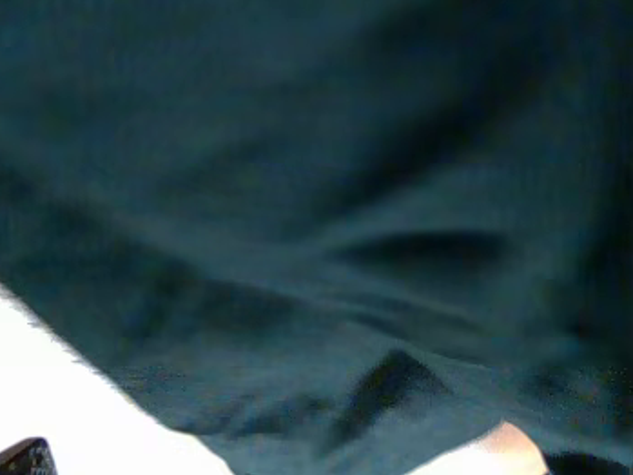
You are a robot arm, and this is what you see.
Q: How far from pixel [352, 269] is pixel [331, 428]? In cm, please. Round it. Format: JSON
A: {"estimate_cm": 8}
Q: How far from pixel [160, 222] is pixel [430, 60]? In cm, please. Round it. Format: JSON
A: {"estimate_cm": 6}
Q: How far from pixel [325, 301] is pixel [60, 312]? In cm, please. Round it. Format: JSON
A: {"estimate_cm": 6}
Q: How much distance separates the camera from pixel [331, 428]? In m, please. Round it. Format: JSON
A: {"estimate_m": 0.20}
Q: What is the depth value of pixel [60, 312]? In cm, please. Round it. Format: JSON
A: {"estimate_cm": 11}
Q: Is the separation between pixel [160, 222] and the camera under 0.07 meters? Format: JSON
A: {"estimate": false}
